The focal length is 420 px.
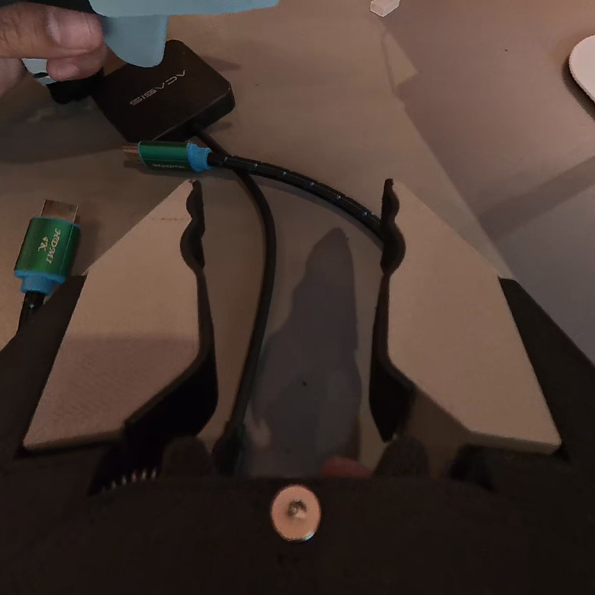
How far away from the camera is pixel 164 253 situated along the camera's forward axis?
0.319 ft

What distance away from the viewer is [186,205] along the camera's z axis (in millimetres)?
114

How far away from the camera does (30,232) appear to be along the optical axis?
0.590ft

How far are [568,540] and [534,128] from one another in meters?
0.203

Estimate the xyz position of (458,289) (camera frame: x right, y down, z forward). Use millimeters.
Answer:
(33, -3, 90)

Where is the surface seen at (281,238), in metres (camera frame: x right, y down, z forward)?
(-0.008, -0.029, 0.190)

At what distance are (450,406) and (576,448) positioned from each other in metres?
0.017

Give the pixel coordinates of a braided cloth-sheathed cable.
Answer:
[297, 181]

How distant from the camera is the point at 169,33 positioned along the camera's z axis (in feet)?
0.792

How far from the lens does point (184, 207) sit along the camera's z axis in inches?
4.42

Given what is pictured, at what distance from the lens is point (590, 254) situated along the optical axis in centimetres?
17.9

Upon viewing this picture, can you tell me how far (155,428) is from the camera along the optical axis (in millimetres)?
70

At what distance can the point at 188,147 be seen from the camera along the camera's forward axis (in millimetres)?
191

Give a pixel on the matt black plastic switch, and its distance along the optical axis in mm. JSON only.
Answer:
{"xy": [166, 94], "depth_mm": 208}
